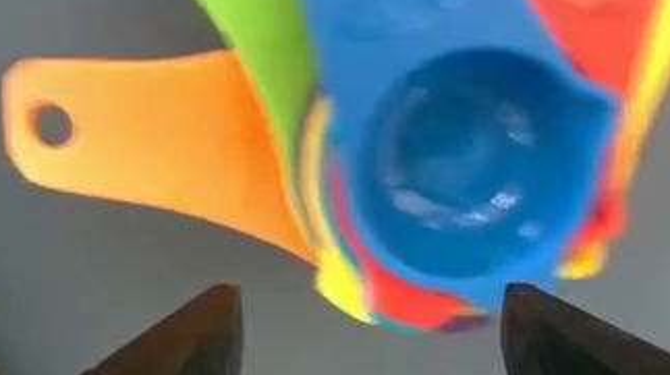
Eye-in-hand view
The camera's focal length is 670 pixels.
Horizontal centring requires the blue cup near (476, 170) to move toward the left.
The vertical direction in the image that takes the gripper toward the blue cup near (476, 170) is up.
